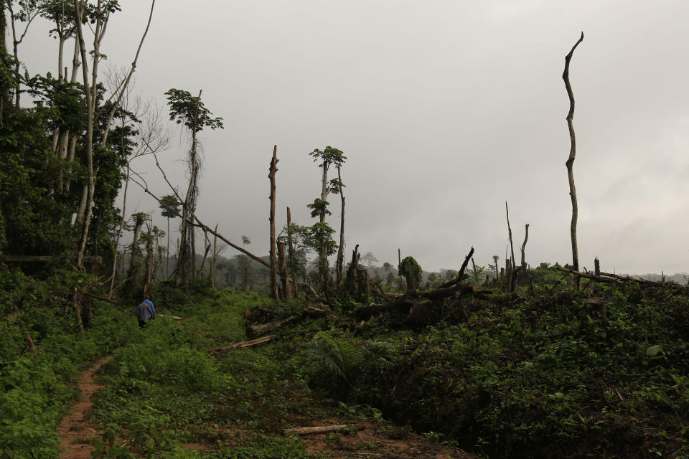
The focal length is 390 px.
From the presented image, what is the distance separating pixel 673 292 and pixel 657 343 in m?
3.33

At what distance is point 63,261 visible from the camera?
15891mm

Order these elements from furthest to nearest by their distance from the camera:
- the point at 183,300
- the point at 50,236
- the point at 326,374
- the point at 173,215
the point at 173,215
the point at 183,300
the point at 50,236
the point at 326,374

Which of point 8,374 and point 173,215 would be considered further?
point 173,215

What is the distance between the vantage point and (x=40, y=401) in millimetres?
5066

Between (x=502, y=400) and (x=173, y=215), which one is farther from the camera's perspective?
(x=173, y=215)

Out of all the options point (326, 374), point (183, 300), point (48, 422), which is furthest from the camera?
point (183, 300)

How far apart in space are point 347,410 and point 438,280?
9522mm

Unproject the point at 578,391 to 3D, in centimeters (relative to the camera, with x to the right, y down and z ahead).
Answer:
(359, 249, 594)

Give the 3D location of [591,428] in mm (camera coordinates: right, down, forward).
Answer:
(3248, 2624, 5109)

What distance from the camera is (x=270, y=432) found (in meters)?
6.12

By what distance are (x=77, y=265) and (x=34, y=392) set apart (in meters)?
10.8

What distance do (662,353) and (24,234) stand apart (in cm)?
2034

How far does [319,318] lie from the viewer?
49.3 ft

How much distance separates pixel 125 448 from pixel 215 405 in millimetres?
3113

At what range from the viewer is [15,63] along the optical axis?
1508cm

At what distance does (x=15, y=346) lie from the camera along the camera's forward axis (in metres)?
7.66

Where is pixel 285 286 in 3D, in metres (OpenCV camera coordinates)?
(-3.59, 3.46, 23.48)

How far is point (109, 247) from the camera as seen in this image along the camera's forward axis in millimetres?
21781

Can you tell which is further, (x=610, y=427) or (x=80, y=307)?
(x=80, y=307)

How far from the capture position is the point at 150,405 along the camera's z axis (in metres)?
6.27

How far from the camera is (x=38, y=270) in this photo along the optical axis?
52.3 feet

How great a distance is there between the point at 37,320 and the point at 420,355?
10208 millimetres
